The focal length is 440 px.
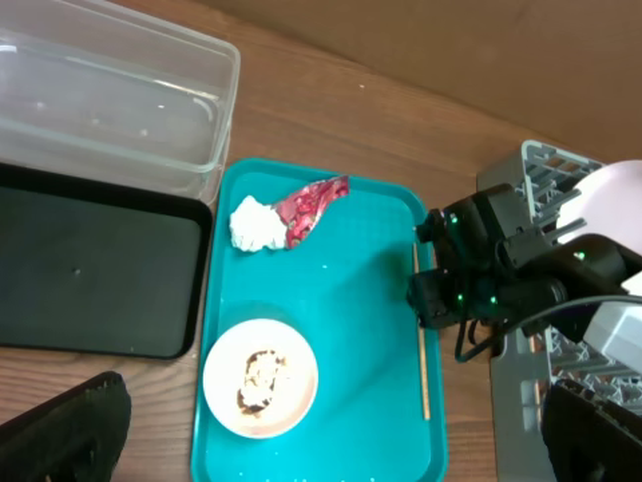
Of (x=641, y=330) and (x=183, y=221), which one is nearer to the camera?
(x=641, y=330)

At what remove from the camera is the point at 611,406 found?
75 mm

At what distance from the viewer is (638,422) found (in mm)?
69

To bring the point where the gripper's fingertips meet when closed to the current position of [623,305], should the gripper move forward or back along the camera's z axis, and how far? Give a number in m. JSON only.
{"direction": "forward", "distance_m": 0.203}

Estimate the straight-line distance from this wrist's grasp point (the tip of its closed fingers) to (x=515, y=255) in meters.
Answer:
0.322

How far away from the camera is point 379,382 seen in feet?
1.795

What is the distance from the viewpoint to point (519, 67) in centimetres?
69.5

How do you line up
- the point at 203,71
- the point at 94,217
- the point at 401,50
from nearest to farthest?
the point at 94,217, the point at 203,71, the point at 401,50

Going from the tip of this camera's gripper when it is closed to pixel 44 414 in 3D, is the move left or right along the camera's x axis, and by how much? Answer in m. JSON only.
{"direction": "left", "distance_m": 0.048}

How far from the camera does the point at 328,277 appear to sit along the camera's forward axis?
0.575 metres

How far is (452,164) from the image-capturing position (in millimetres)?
724

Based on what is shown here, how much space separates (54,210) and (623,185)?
2.548 feet

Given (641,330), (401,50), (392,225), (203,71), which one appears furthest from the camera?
(401,50)

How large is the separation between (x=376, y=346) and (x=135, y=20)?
488 mm

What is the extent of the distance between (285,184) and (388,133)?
20.9cm

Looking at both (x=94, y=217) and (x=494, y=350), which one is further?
(x=494, y=350)

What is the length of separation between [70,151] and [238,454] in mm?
362

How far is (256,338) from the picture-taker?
486 mm

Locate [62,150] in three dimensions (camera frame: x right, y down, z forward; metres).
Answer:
(-0.265, -0.093, 0.452)

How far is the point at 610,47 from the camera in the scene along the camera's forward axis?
2.083 feet

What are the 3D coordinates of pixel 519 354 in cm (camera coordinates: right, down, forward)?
(26.4, 15.0, 56.4)

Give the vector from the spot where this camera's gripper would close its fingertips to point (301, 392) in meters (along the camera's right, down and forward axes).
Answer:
(-0.024, 0.133, 0.383)

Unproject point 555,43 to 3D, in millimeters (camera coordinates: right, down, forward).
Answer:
(358, -301, 644)

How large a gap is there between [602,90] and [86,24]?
0.776 metres

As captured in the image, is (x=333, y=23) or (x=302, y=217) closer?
(x=302, y=217)

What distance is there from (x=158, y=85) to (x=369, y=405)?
0.502 m

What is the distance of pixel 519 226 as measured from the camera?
0.380 meters
